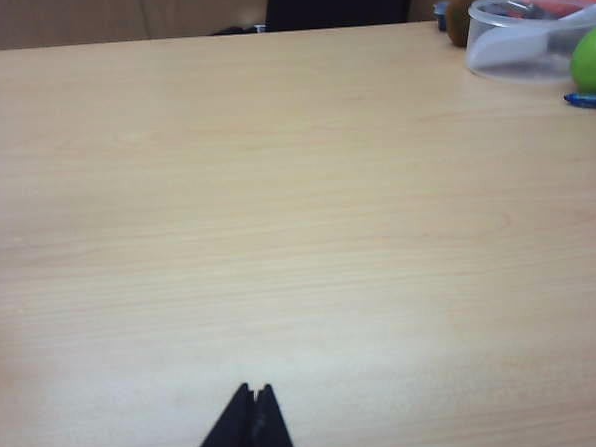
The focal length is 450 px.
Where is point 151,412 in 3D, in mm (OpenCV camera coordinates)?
(-74, 96, 231)

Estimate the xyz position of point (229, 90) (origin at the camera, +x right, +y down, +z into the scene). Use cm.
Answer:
(-9.2, -17.8, 61.3)

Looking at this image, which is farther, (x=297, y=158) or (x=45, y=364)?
(x=297, y=158)

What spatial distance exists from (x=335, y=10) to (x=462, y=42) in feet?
2.100

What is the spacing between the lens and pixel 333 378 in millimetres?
244

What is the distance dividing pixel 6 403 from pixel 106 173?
0.805 feet

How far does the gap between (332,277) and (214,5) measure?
139.0 centimetres

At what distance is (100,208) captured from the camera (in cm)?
38.7

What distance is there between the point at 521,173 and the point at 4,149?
0.519 meters

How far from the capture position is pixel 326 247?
0.333 metres

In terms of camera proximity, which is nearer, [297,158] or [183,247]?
[183,247]

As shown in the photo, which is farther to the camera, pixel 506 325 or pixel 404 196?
pixel 404 196

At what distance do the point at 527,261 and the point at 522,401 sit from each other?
115mm

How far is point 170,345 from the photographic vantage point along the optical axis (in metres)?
0.265

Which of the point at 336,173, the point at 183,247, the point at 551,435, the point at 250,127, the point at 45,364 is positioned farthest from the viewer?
the point at 250,127

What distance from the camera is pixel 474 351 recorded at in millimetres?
255

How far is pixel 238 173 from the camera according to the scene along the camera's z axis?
428 mm

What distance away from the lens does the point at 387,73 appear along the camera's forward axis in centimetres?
64.5

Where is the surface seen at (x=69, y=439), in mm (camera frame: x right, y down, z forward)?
(-110, 104, 220)

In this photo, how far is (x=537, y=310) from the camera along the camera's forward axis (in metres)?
0.277

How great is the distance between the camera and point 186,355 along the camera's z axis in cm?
25.9

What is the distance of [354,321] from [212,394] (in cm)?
9.2

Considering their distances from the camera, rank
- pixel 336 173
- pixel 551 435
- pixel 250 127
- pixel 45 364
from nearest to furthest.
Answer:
pixel 551 435 < pixel 45 364 < pixel 336 173 < pixel 250 127
